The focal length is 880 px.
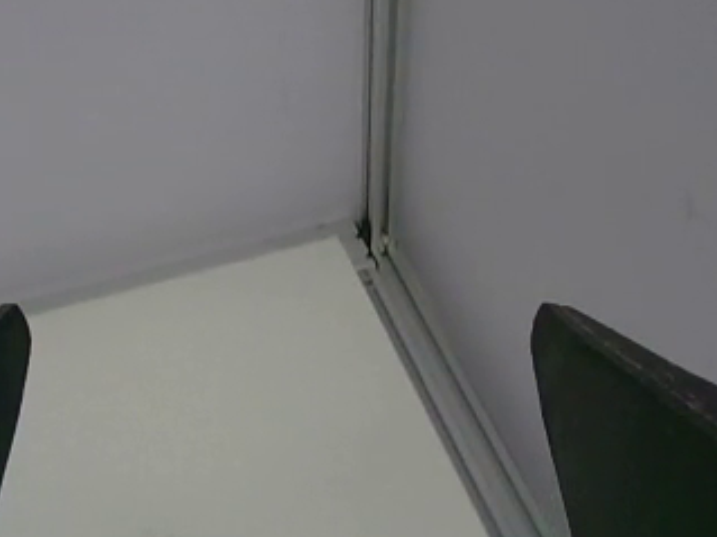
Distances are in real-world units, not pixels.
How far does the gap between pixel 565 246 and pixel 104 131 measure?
38.3cm

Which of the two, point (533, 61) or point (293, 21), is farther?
point (293, 21)

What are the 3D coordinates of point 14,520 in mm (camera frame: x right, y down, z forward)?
(-273, 200, 683)

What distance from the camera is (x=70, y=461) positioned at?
2.363 ft

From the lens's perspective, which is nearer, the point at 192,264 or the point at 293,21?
the point at 293,21

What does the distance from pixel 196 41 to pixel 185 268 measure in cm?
25.2

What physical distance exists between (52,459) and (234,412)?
15.7 cm

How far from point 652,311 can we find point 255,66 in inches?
15.02

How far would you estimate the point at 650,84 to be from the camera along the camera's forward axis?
1.499ft

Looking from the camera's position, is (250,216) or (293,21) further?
(250,216)

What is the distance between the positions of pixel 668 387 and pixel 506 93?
1.681ft

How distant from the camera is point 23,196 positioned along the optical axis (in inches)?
28.64

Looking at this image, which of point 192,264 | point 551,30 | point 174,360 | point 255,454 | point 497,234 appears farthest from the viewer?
point 192,264

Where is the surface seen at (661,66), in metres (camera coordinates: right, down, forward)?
(0.150, -0.101, 0.445)

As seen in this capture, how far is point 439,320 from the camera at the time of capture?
818mm

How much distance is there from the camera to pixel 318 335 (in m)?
0.81

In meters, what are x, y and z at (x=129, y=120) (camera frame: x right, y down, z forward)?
(-0.192, -0.124, 0.714)

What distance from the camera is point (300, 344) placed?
808 mm

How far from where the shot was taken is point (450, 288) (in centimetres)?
77.7

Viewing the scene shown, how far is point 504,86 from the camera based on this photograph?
59.6cm

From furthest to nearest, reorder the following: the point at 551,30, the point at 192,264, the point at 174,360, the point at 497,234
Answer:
1. the point at 192,264
2. the point at 174,360
3. the point at 497,234
4. the point at 551,30

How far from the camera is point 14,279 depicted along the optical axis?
30.97 inches

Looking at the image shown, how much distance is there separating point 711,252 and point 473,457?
33.9 cm
